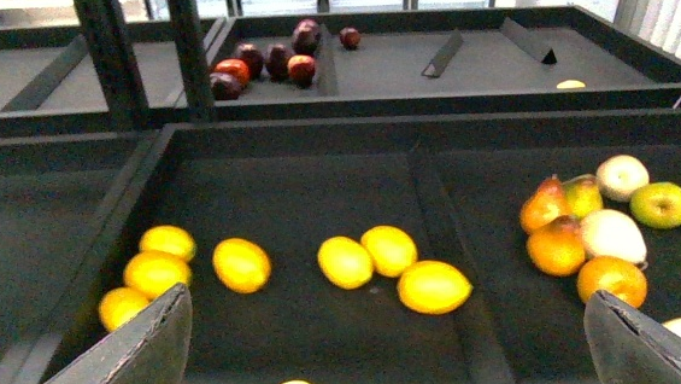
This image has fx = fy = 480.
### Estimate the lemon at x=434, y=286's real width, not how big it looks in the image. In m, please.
0.079 meters

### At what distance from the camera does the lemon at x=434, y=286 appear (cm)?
60.8 centimeters

